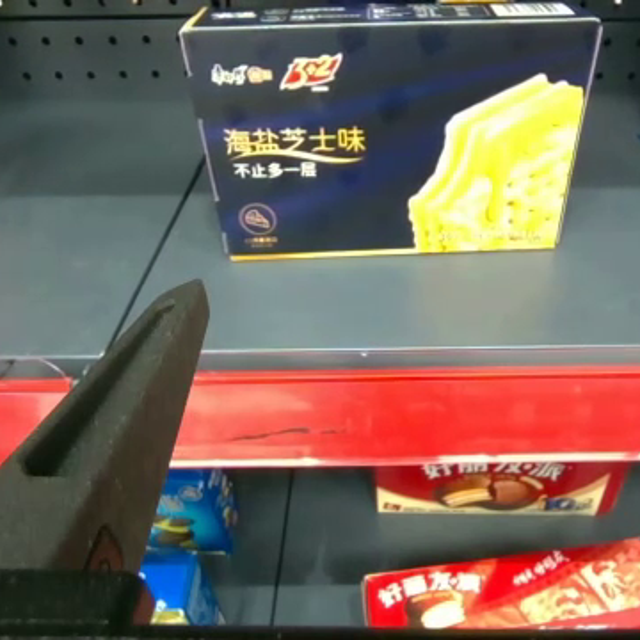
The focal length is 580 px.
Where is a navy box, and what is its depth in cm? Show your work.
Pixel: (397, 134)
Edges: (201, 135), (581, 122)
Apparent size = √((581 - 201)² + (135 - 122)²) = 380 px
True size ≈ 18.5 cm
Depth = focal length × true size / apparent size = 580 × 18.5 / 380 = 28.2 cm
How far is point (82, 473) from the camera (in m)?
0.07
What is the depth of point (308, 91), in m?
0.27
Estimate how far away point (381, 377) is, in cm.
25.2
